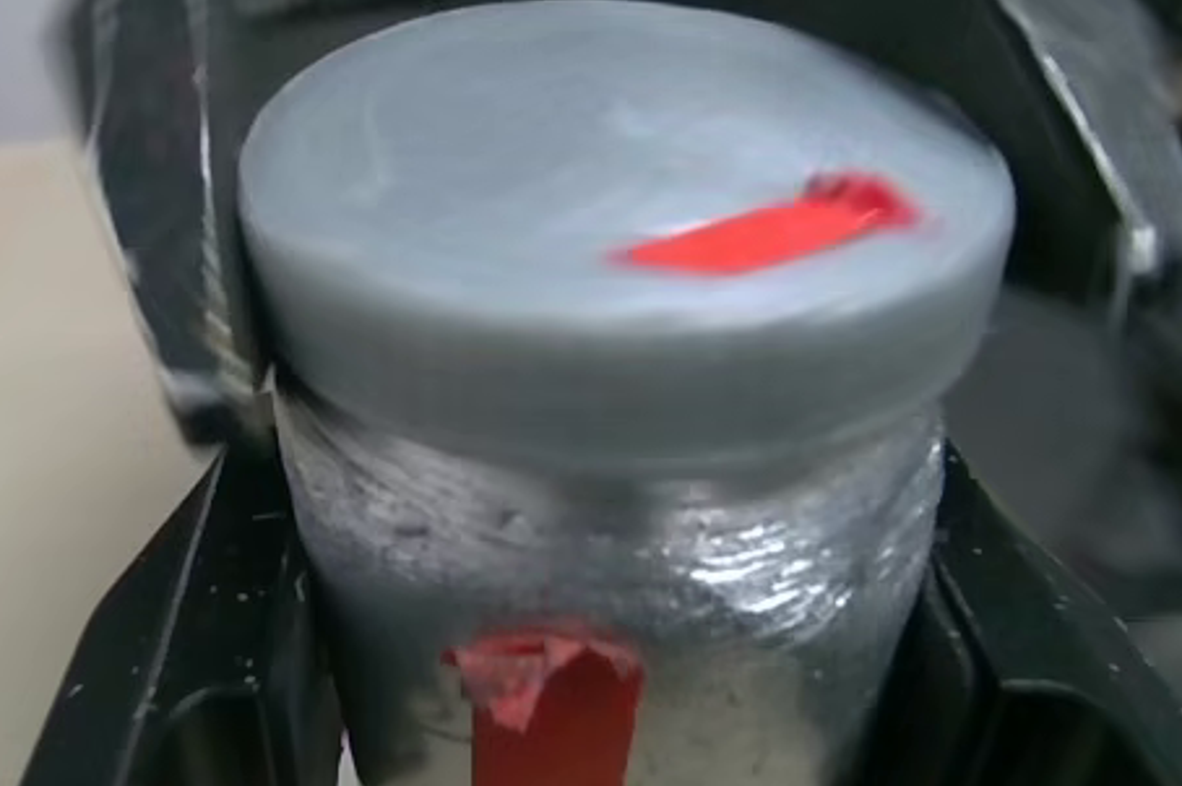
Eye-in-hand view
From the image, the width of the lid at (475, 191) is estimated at 4.2 centimeters.
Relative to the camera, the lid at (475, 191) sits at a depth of 5.8 centimeters.
